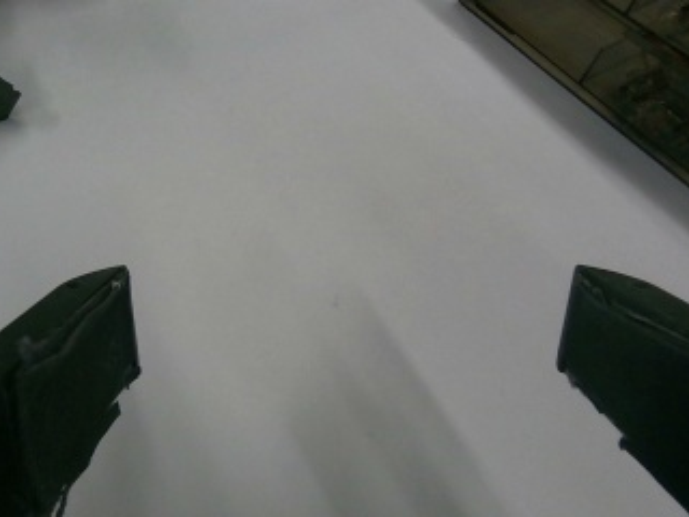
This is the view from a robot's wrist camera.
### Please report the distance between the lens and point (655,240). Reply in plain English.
Looking through the camera, point (655,240) is about 0.186 meters away.

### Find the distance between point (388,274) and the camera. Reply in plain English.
Along the camera's viewing axis, point (388,274) is 0.169 meters out.

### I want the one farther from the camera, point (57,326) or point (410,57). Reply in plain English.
Between point (57,326) and point (410,57), the object deeper in the scene is point (410,57).

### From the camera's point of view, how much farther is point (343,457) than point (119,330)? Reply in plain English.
Relative to point (119,330), point (343,457) is further back by 0.058 meters.

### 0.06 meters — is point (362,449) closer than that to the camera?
No

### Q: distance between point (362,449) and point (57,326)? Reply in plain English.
Measured in 3D, the distance from point (362,449) to point (57,326) is 0.100 meters.

